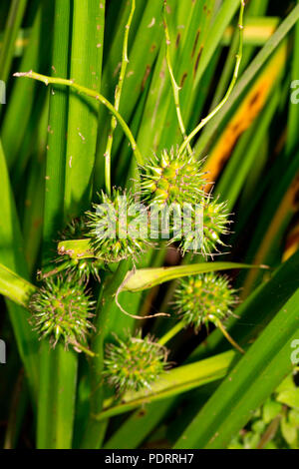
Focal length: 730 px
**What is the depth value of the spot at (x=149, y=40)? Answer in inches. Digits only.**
9.7

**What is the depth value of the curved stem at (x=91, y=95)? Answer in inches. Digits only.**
8.7

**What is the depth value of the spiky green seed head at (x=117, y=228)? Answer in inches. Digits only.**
7.8

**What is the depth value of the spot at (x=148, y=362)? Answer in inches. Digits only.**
10.6

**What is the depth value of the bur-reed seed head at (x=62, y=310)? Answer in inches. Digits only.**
9.3

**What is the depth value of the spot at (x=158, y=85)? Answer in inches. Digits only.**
9.9

